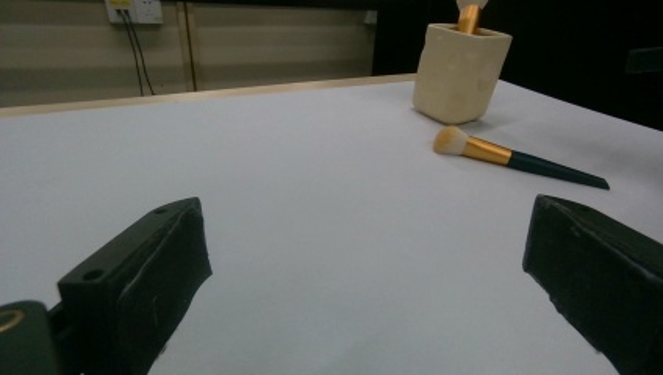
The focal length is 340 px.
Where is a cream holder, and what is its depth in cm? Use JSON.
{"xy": [462, 61], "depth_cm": 38.9}
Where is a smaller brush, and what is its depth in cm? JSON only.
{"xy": [454, 144], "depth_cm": 35.6}
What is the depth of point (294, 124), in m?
0.392
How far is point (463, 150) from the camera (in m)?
0.357
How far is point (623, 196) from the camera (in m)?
0.327
